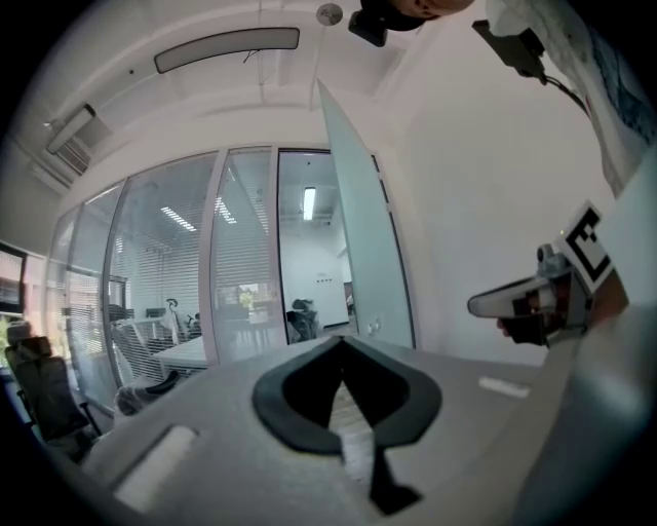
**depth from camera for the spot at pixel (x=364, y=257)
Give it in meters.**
Around 0.432 meters

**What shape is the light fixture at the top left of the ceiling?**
It is a long, narrow shape that looks slightly curved in this view.

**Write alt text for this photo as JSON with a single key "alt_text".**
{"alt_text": "Fisheye view over a pale surface in an office, with dark gripper jaws in front, a glass partition and an open door behind, and a person at the right."}

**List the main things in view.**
Gripper jaws, table, glass partition, open door, office chair, ceiling lights, a person, black-and-white marker

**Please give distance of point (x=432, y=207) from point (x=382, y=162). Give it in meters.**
Around 0.617 meters

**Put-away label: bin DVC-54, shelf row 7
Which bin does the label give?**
DVC-54

